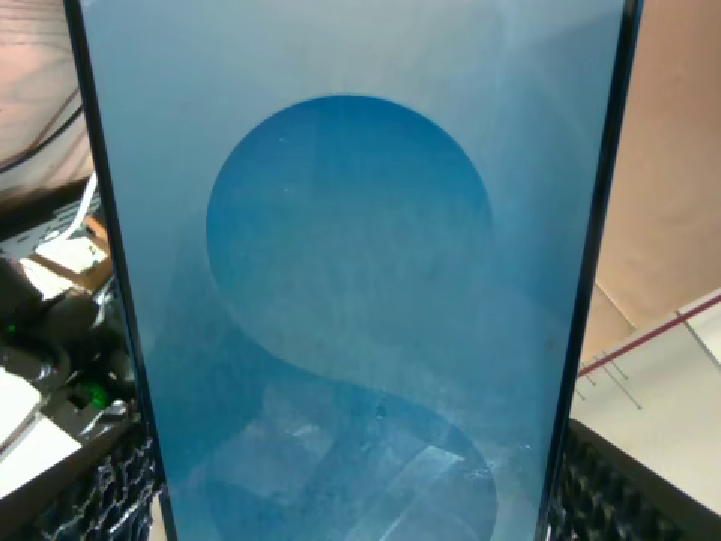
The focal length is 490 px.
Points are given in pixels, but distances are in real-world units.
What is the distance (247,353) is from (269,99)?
0.04m

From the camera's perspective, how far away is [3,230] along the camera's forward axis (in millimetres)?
469

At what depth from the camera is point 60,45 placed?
339 millimetres

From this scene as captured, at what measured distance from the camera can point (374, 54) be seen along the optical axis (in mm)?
69

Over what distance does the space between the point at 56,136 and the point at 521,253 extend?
0.48 m

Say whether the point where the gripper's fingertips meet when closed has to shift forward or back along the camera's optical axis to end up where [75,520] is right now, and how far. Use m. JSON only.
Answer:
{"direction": "back", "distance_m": 0.029}

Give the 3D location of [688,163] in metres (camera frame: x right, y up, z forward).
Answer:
(0.512, 0.167, 0.760)

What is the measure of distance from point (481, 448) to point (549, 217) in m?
0.04

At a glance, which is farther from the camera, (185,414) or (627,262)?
(627,262)

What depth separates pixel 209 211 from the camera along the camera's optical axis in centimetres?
7.5

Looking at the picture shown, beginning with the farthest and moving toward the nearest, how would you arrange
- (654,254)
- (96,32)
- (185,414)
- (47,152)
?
1. (654,254)
2. (47,152)
3. (185,414)
4. (96,32)

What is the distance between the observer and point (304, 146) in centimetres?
7.3

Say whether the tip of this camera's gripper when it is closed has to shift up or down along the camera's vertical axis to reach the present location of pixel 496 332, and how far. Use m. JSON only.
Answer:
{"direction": "up", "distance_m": 0.023}

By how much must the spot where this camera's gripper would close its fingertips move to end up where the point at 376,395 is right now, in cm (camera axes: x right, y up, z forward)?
(0.5, 1.2, -1.0)

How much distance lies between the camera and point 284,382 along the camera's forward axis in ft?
0.27

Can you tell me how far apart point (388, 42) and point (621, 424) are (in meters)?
3.73

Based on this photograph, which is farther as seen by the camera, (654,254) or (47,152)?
(654,254)

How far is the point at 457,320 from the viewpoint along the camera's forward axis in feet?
0.27

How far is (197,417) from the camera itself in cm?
8.5

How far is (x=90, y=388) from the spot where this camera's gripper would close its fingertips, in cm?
42.4

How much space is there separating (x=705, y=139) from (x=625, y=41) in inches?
33.49

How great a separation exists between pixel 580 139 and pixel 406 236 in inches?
1.15

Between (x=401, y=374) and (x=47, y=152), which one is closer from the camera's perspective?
(x=401, y=374)

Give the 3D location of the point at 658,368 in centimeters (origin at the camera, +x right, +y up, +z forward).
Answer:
(199.3, -65.9, 325.9)

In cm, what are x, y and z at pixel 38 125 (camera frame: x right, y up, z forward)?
(-26.8, 12.1, 40.0)

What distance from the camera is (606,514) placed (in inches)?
2.90

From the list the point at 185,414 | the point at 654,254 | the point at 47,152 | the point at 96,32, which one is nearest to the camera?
the point at 96,32
